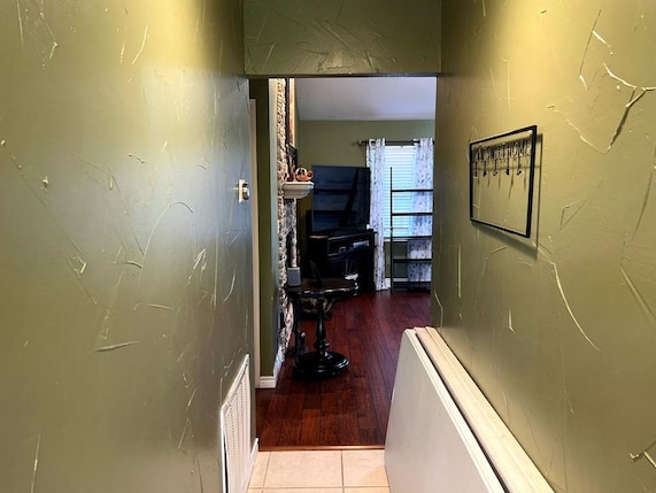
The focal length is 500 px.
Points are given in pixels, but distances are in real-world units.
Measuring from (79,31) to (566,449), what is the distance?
3.98 feet

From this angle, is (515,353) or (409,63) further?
(409,63)

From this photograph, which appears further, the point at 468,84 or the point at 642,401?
the point at 468,84

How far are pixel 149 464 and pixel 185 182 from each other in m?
0.73

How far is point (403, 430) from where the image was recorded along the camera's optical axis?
88.8 inches

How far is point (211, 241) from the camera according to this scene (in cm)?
175

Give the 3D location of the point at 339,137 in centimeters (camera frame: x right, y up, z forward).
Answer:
(16, 155, 710)

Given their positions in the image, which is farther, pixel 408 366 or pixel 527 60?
pixel 408 366

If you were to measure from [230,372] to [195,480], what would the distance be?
1.86 feet

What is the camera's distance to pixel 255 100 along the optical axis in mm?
3379

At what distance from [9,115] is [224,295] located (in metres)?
1.36

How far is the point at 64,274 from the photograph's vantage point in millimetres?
771

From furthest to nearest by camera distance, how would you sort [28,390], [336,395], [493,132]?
[336,395], [493,132], [28,390]

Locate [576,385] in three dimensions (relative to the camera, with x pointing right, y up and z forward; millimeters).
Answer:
(499, -279, 1004)

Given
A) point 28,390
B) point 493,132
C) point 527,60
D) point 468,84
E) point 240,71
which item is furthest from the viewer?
point 240,71

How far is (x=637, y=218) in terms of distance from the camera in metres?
0.80

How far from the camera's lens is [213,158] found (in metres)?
1.76

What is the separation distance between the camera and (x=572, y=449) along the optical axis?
103 centimetres

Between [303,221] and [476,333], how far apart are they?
5271 millimetres

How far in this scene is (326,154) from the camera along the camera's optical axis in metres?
7.12

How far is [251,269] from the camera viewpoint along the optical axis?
8.59ft

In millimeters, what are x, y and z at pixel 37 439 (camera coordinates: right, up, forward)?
(-404, -268, 701)

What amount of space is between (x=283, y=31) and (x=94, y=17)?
1596 mm
